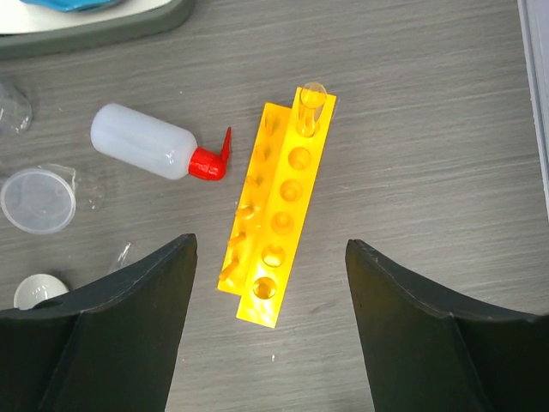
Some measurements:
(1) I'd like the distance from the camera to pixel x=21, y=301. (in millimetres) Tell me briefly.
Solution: Close to 395mm.
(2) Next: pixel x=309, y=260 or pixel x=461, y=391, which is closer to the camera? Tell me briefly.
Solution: Looks like pixel x=461, y=391.
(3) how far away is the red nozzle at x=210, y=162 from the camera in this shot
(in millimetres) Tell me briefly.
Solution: Approximately 368mm.
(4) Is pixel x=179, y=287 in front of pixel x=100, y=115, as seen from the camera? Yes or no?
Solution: yes
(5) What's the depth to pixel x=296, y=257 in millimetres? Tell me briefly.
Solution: It's 408mm away.
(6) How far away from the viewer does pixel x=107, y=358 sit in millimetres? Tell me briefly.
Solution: 72mm or so.
